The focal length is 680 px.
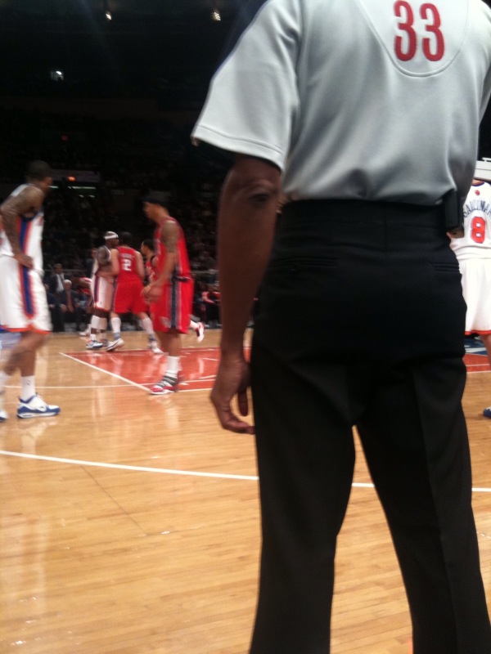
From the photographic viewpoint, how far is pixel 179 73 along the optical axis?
886 inches

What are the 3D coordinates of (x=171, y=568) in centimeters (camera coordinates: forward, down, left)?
(253, 89, 27)

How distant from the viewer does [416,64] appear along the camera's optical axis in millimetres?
1221

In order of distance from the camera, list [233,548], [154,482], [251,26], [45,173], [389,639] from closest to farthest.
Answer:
[251,26], [389,639], [233,548], [154,482], [45,173]

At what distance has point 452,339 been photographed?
129 centimetres

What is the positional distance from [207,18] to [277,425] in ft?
65.1

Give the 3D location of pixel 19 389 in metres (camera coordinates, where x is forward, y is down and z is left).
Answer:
(6.69, 0.61, 2.21)

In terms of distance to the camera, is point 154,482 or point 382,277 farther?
point 154,482

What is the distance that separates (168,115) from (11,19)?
21.1 feet

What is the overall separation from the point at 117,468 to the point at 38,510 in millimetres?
761

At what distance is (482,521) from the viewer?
3012 mm

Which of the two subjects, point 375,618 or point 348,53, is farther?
point 375,618

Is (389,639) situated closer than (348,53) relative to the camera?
No

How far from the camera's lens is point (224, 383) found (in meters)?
1.28

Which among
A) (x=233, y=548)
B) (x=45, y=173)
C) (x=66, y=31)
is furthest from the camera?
(x=66, y=31)

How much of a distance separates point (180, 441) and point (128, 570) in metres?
2.03

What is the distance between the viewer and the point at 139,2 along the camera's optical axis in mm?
18469

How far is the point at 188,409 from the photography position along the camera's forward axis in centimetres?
567

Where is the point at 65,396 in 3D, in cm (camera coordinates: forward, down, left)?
(628, 64, 166)

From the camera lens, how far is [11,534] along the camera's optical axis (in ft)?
9.36

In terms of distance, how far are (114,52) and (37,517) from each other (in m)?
20.1

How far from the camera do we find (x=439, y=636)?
1.24 m

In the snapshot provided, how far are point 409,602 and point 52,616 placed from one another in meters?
1.31
